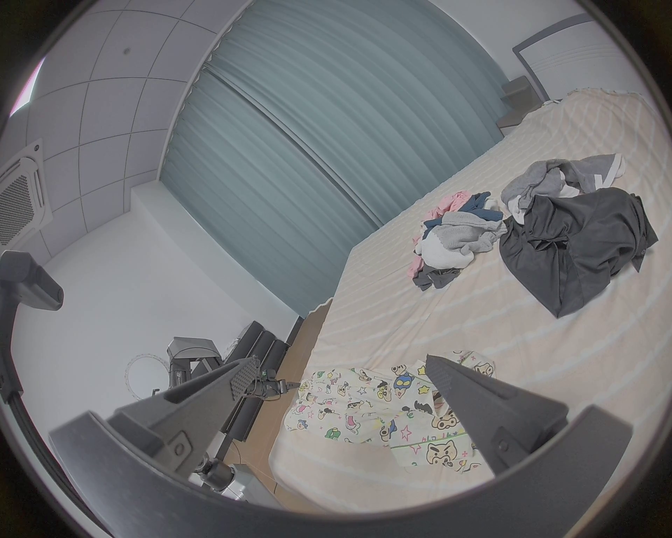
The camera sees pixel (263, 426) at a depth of 48.7 inches.
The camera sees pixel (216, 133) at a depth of 52.7 inches.
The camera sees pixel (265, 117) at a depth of 48.3 inches.
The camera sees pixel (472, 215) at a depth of 17.3 inches.
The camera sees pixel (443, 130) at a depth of 40.9 inches.
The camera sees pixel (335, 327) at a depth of 31.6 inches.
